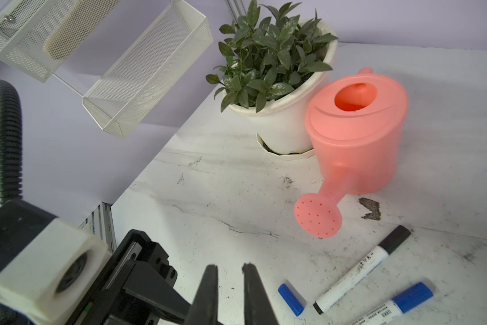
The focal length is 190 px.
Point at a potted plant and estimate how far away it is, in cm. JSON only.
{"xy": [278, 55], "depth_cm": 21.4}
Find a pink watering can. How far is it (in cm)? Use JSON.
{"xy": [356, 111], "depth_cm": 20.2}
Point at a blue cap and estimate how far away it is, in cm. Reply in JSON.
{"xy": [418, 293], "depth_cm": 19.3}
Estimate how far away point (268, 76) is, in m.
0.22
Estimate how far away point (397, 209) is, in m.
0.24
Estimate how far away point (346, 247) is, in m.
0.25
